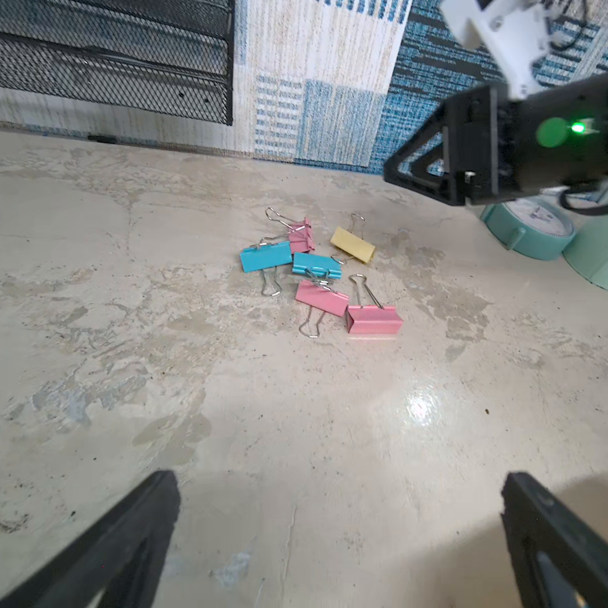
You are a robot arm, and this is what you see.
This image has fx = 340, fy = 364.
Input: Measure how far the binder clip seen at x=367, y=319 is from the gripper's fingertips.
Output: Approx. 0.225 meters
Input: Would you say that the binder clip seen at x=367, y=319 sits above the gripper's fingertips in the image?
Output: Yes
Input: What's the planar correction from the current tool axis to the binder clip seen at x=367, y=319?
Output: 0.022 meters to the right, 0.075 meters down
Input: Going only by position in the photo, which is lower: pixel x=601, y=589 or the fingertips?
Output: Pixel x=601, y=589
